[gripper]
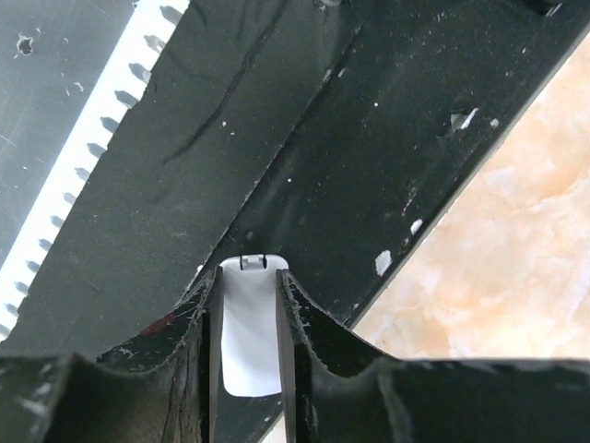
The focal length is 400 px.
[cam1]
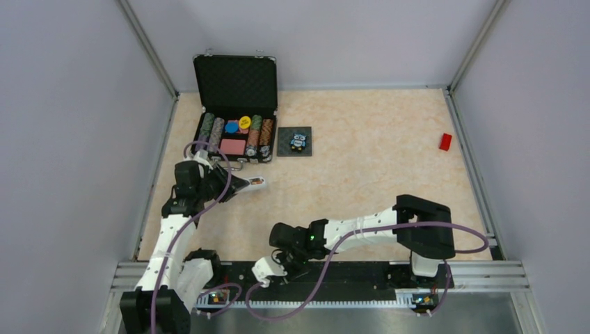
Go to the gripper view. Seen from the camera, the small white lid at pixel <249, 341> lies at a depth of 15.3cm.
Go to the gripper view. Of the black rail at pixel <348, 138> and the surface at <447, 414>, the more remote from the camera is the black rail at pixel <348, 138>.
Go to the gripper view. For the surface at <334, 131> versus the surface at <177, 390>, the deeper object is the surface at <334, 131>.
